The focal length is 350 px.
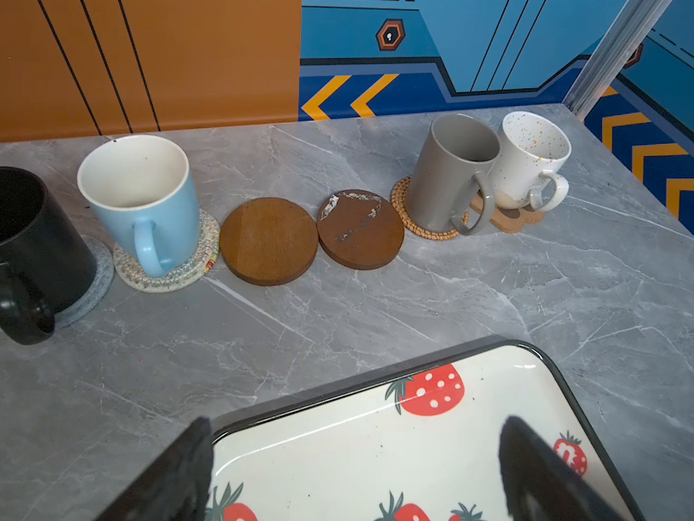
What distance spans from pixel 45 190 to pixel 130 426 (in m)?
0.189

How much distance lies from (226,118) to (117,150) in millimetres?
238

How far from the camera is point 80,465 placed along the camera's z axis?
28.5cm

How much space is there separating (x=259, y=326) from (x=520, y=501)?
0.302m

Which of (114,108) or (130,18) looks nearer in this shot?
(130,18)

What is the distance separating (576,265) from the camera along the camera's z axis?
18.20 inches

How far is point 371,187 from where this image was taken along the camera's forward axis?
483mm

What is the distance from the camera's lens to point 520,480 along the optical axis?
0.280 ft

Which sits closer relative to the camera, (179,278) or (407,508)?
(407,508)

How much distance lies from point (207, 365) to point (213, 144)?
0.937 feet

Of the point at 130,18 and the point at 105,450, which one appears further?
the point at 130,18

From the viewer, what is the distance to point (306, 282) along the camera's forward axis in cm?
39.2

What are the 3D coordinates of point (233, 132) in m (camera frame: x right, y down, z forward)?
(-0.162, -0.173, 0.502)

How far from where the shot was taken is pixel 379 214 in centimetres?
44.3

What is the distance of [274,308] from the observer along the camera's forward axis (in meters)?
0.372

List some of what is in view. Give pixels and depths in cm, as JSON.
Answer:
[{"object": "paw-shaped coaster", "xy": [510, 220], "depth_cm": 47.8}, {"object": "grey coaster", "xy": [95, 283], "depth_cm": 35.3}, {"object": "tan woven coaster", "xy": [411, 217], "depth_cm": 45.1}, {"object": "white woven coaster", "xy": [193, 265], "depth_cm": 37.8}]

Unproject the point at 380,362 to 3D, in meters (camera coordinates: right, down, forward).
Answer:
(0.034, 0.093, 0.357)

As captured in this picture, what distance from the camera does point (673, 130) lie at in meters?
0.578
